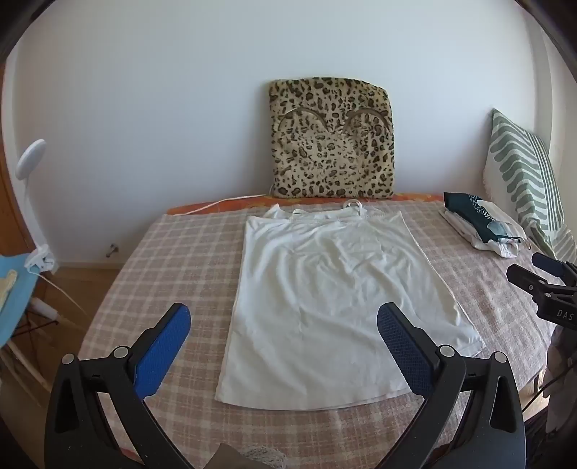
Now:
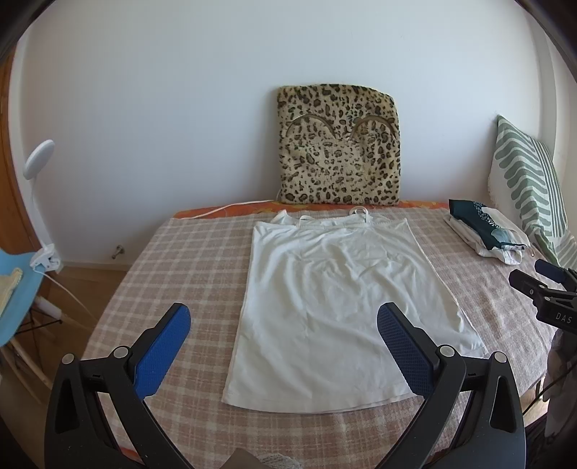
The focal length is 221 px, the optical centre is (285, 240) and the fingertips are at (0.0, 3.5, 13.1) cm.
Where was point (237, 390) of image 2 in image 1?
[231, 388]
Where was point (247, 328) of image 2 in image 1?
[240, 324]
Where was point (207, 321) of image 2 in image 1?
[200, 318]
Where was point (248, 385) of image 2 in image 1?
[241, 382]
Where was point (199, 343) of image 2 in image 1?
[192, 340]
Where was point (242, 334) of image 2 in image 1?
[235, 330]
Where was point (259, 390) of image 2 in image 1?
[253, 387]
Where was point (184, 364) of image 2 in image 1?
[178, 362]
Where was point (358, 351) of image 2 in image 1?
[353, 346]
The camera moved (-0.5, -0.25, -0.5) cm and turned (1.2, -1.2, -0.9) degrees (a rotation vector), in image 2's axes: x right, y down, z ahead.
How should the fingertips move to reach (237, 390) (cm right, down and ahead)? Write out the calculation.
Same point in image 1: (231, 388)
Lens distortion: too large to triangulate
Estimated depth: about 21.0 cm
Right of the camera: about -5.5 cm
Down from the camera: about 17.5 cm
Offset = (right, down, depth) - fingertips = (-5.5, 17.5, 21.0) - (0.0, 3.5, 13.1) = (-5.5, 14.0, 7.9) cm
Would the fingertips close on that exact spot? no
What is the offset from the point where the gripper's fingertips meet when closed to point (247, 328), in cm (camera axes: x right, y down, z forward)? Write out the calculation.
Same point in image 1: (240, 324)
Lens distortion: small
Without the rotation = (240, 324) rotated by (-1.2, 1.2, 0.9) degrees = (243, 328)
Shift in x = 243 - 247 = -4 px, too small to triangulate
Estimated depth: about 27.9 cm
Right of the camera: about -5.0 cm
Down from the camera: about 12.0 cm
Offset = (right, down, depth) - fingertips = (-5.0, 12.0, 27.9) - (0.0, 3.5, 13.1) = (-5.0, 8.5, 14.8) cm
Would the fingertips close on that exact spot? no
